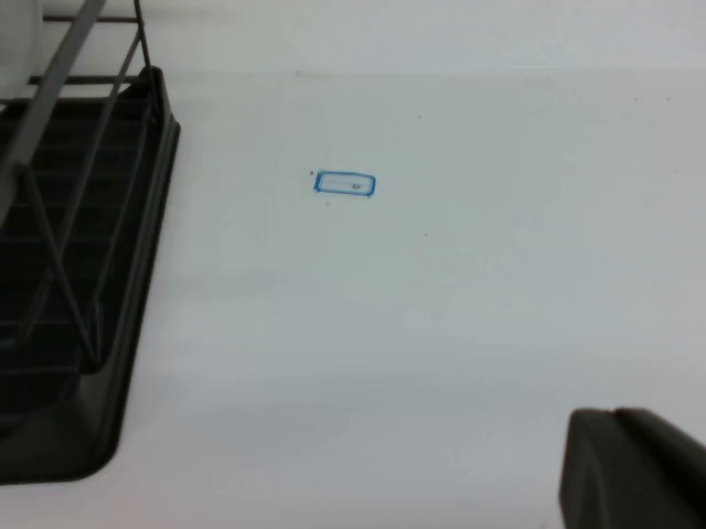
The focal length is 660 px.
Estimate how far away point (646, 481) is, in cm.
8.8
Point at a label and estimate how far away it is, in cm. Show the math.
Location: (343, 184)
Edge pixels: (316, 180), (375, 185)
Size in the image = √((375 − 316)² + (185 − 180)²) = 59 px
Real size ≈ 3.8 cm
Depth = focal length × real size / size in the image = 660 × 3.8 / 59 = 42.5 cm
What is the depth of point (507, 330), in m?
0.333
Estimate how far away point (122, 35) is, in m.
0.503
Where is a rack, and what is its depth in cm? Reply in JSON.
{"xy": [76, 265], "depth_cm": 32.6}
